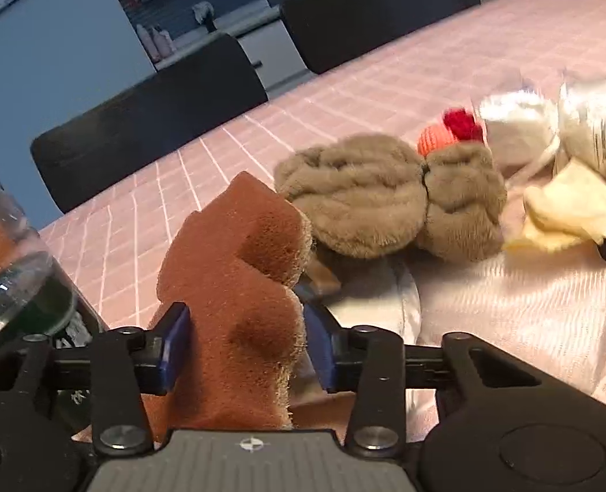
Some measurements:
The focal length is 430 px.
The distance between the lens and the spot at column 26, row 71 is 58.5 inches.
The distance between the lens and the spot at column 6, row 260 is 4.8 inches.
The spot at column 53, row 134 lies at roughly 24.9 inches from the camera.
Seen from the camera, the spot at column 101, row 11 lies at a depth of 59.4 inches.
